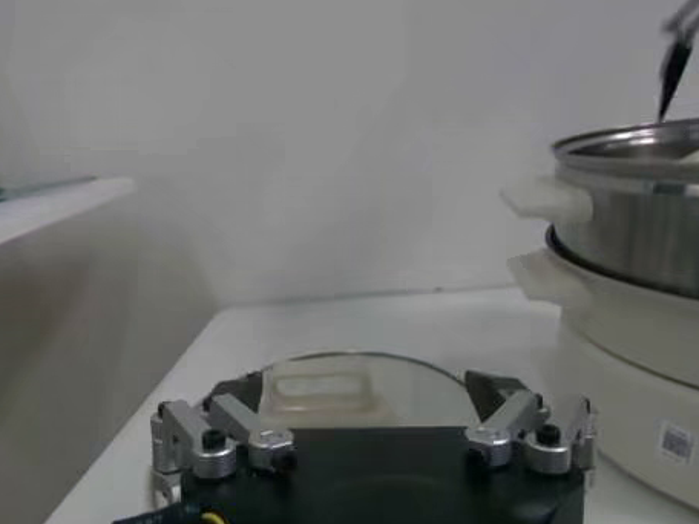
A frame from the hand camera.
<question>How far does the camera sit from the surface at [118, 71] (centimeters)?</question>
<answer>66.2 cm</answer>
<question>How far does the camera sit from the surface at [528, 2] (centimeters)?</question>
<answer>60.4 cm</answer>
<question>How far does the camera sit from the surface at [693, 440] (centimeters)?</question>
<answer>29.4 cm</answer>
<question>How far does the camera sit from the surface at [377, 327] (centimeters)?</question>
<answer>63.0 cm</answer>
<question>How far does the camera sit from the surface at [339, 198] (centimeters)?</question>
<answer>69.4 cm</answer>
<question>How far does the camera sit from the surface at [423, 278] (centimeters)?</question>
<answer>72.1 cm</answer>
